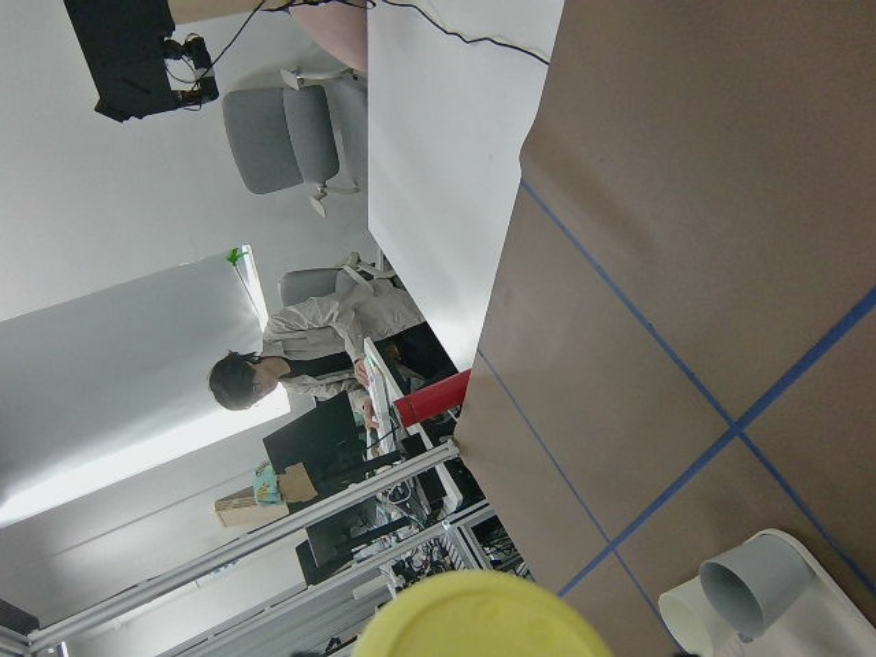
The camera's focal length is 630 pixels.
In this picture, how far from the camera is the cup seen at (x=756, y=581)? Estimated at 57.2 centimetres.
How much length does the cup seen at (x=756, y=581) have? About 9.7 centimetres.
